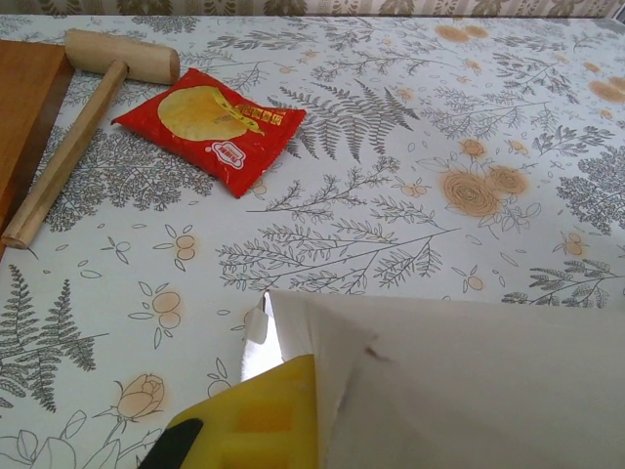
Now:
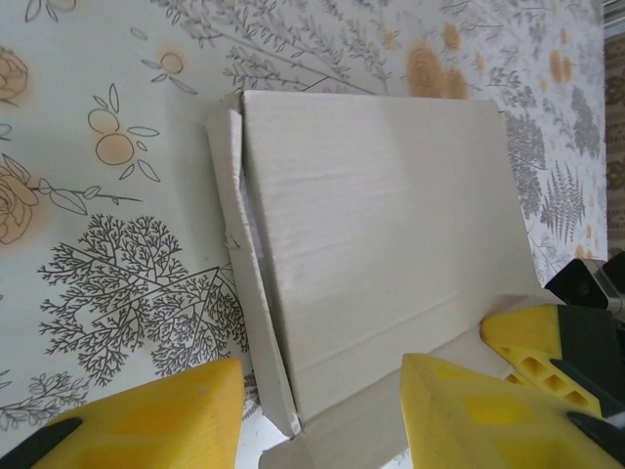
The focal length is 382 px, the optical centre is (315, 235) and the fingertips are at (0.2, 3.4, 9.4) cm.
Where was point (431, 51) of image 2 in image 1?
[460, 170]
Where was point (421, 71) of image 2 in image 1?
[462, 191]
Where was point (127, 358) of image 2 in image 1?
out of view
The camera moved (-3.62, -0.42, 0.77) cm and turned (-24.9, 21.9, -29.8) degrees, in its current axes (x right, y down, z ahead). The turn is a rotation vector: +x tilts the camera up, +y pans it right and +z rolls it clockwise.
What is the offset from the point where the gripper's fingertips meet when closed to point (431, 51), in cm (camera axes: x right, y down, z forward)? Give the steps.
In image 1: (460, 170)
Lens distortion: small
Corrected for the turn = (460, 170) rotated by (24.9, -21.9, 29.8) degrees = (379, 48)
Disparity in x = 379 - 431 = -52 px
Pixels from centre = 379 - 315 = 64 px
Depth = (focal length * move right - pixels from centre * move ahead) / disparity = (382 * (-3.62) - 64 * 0.77) / (-52) = (-1382.84 - 49.28) / (-52) = -1432.12 / (-52) = 27.5 cm
Right of the camera ≈ 8.4 cm
Down from the camera ≈ -13.4 cm
From the fingertips = (right, down, depth) - fingertips = (8.4, -13.4, 27.5) - (0.2, 3.4, 9.4) = (8.2, -16.8, 18.1) cm
Between the fingers? no
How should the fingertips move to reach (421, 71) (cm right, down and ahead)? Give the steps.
In image 1: (462, 191)
Lens distortion: small
Corrected for the turn = (462, 191) rotated by (24.9, -21.9, 29.8) degrees = (367, 69)
Disparity in x = 367 - 421 = -54 px
Pixels from centre = 367 - 315 = 52 px
Depth = (focal length * move right - pixels from centre * move ahead) / disparity = (382 * (-3.62) - 52 * 0.77) / (-54) = (-1382.84 - 40.04) / (-54) = -1422.88 / (-54) = 26.3 cm
Right of the camera = (x - centre x) * depth / focal length = (421 - 315) * 26.3 / 382 = 7.3 cm
Down from the camera = (y - centre y) * depth / focal length = (71 - 235) * 26.3 / 382 = -11.3 cm
From the fingertips = (right, down, depth) - fingertips = (7.3, -11.3, 26.3) - (0.2, 3.4, 9.4) = (7.1, -14.7, 16.9) cm
Between the fingers? no
